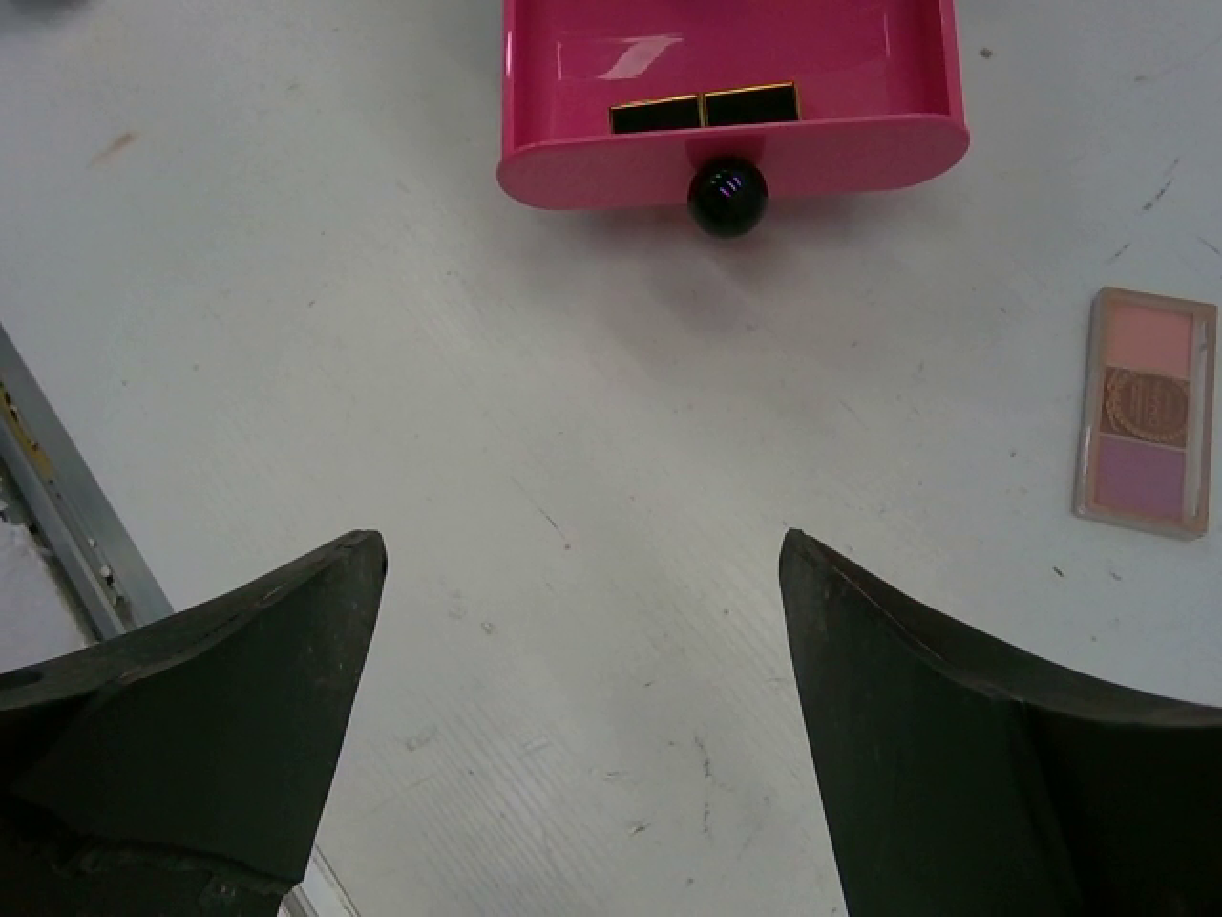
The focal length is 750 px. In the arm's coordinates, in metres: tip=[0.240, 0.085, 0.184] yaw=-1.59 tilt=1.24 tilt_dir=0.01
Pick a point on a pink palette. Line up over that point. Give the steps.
Pink palette: pixel (1146, 407)
Where the gripper would land: (631, 649)
Error right in the picture ≈ 0.217 m
Error up in the picture ≈ 0.096 m
Picture right, in the arm's axes = (cos(yaw), sin(yaw)) = (cos(-1.59), sin(-1.59)) = (-0.019, -1.000)
Picture up, in the arm's axes = (-sin(yaw), cos(yaw)) = (1.000, -0.019)
Move = error right · picture right + error up · picture up = 0.217 · (-0.019, -1.000) + 0.096 · (1.000, -0.019) = (0.092, -0.219) m
New position = tip + move = (0.240, 0.085) + (0.092, -0.219) = (0.332, -0.134) m
Distance to move = √(0.092² + (-0.219)²) = 0.238 m
Lined up before the move (within 0.02 m)? 0.238 ≥ 0.02, so no
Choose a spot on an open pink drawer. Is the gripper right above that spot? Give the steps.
Open pink drawer: pixel (573, 172)
Where the gripper would land: (631, 649)
Error right in the picture ≈ -0.017 m
Error up in the picture ≈ 0.175 m
Picture right, in the arm's axes = (cos(yaw), sin(yaw)) = (cos(-1.59), sin(-1.59)) = (-0.019, -1.000)
Picture up, in the arm's axes = (-sin(yaw), cos(yaw)) = (1.000, -0.019)
Move = error right · picture right + error up · picture up = -0.017 · (-0.019, -1.000) + 0.175 · (1.000, -0.019) = (0.175, 0.014) m
New position = tip + move = (0.240, 0.085) + (0.175, 0.014) = (0.415, 0.099) m
Distance to move = √(0.175² + 0.014²) = 0.176 m
Lined up (within 0.02 m)? 0.176 ≥ 0.02, so no
